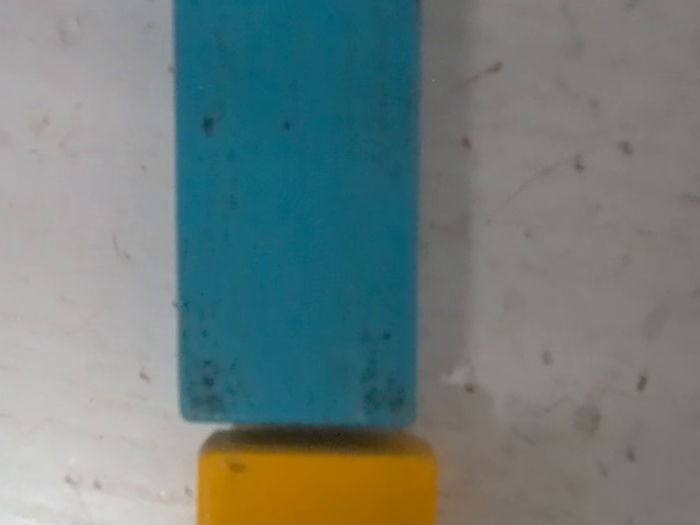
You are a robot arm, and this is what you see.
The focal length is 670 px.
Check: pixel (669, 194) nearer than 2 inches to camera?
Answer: no
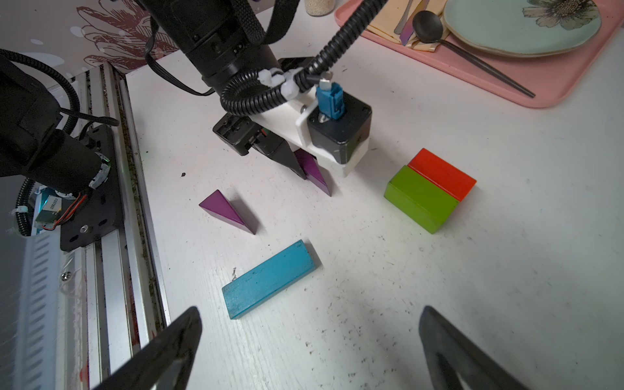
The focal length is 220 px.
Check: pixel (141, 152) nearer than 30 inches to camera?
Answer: yes
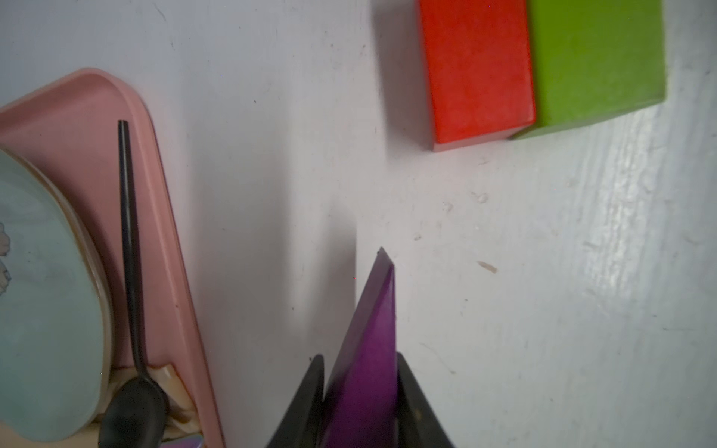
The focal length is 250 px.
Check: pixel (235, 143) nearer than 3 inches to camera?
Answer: no
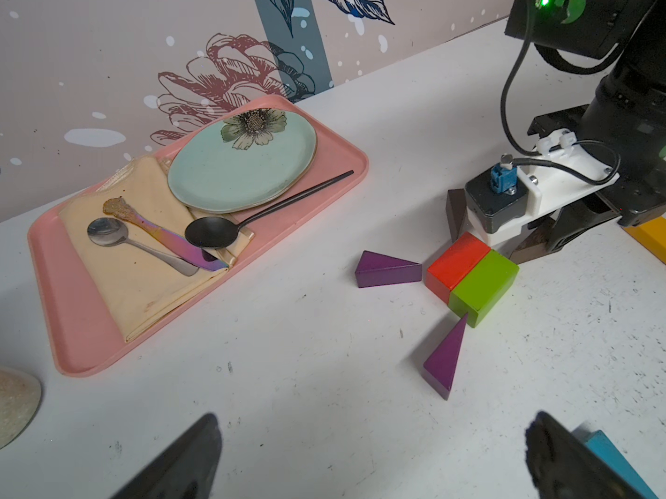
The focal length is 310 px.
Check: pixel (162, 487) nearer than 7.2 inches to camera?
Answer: yes
